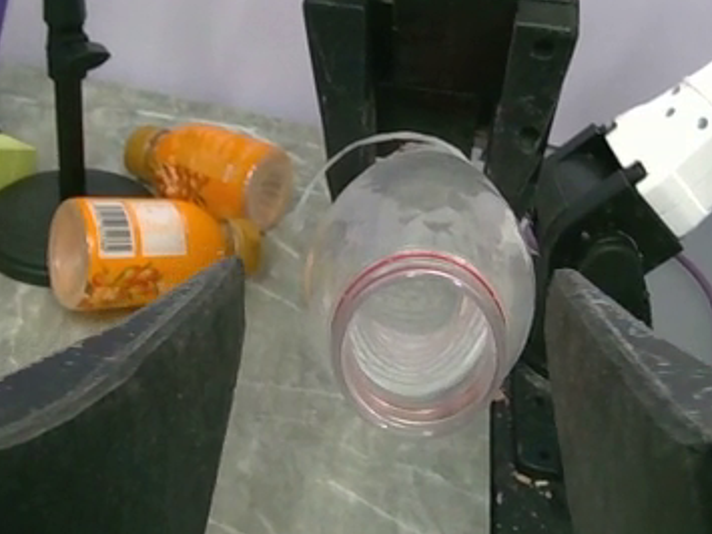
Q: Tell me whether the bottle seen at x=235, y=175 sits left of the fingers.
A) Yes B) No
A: A
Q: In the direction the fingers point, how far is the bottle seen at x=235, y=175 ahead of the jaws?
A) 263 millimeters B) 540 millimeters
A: A
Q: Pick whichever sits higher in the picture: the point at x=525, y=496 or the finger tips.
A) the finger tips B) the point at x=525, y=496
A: A
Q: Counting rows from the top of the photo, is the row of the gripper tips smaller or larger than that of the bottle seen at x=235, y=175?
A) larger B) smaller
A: A
